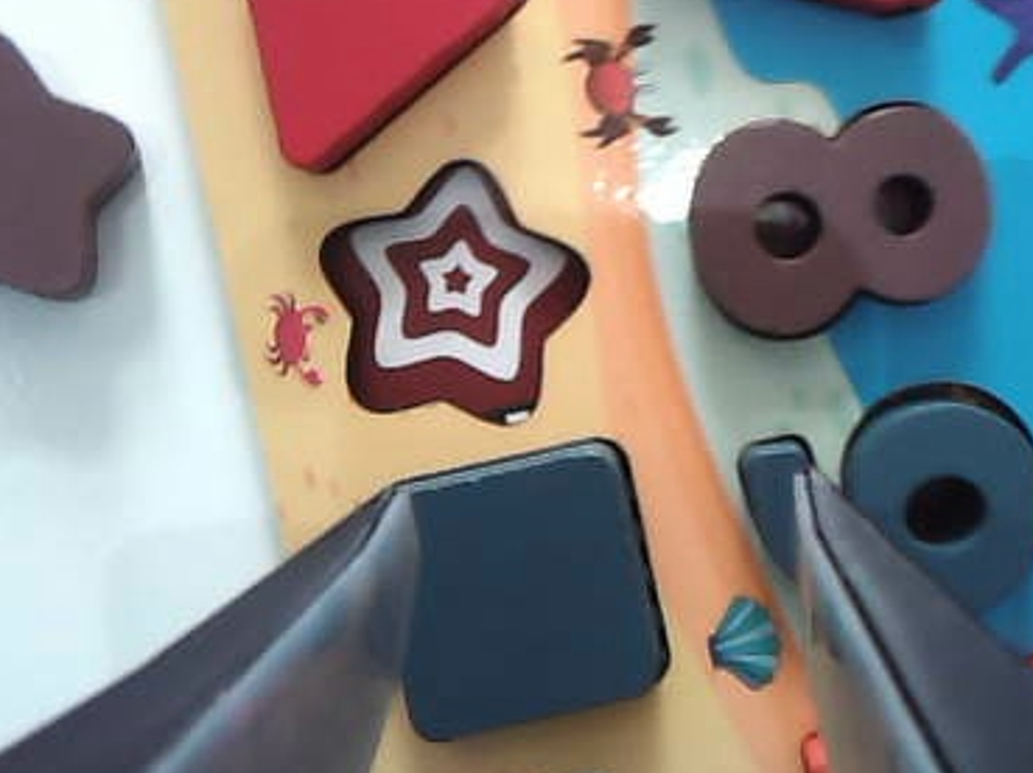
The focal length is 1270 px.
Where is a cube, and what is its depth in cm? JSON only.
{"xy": [527, 589], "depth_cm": 15.4}
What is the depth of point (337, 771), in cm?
9.9
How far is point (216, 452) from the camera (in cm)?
16.1
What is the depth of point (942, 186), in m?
0.152
